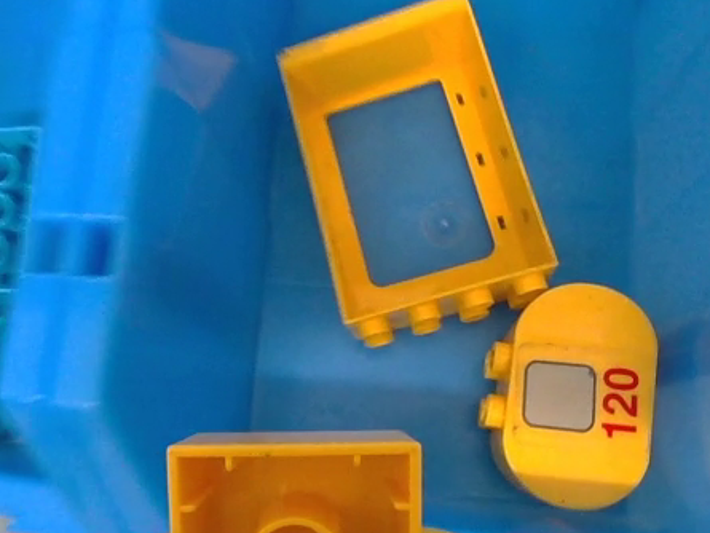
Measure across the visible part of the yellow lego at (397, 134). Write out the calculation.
Physical size ≈ 10.1 cm
Endpoints: (361, 24), (458, 314)
Size in pixels = √((458 − 361)² + (314 − 24)²) = 306 px
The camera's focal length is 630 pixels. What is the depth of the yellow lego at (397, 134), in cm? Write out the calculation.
Distance from the camera = focal length × physical size / size in pixels = 630 × 10.1 / 306 = 20.8 cm
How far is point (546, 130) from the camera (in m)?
0.219
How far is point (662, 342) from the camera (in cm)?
17.8
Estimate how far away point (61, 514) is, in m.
0.171
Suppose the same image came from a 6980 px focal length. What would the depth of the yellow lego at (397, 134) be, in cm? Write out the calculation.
Distance from the camera = focal length × physical size / size in pixels = 6980 × 10.1 / 306 = 230.4 cm
